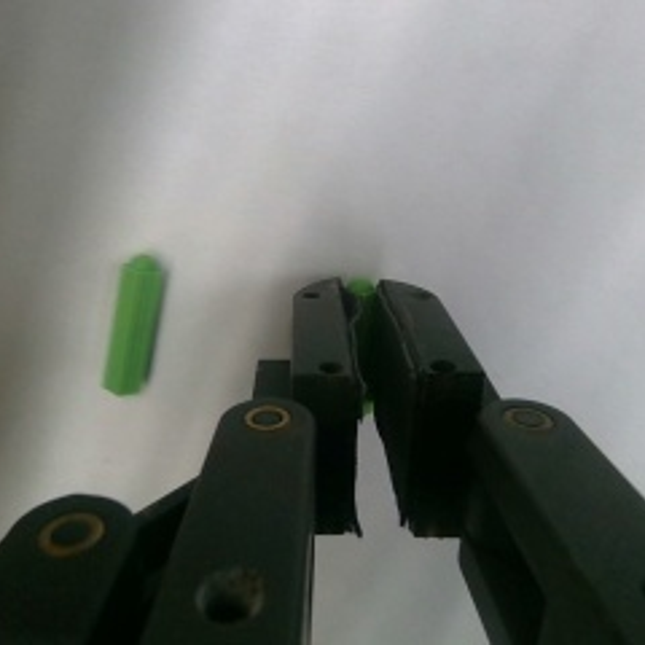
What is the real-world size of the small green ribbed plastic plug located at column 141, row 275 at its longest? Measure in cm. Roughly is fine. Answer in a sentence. It measures roughly 3 cm.
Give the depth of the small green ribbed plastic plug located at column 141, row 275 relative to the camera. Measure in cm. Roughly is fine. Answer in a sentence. The small green ribbed plastic plug located at column 141, row 275 sits about 11 cm away.
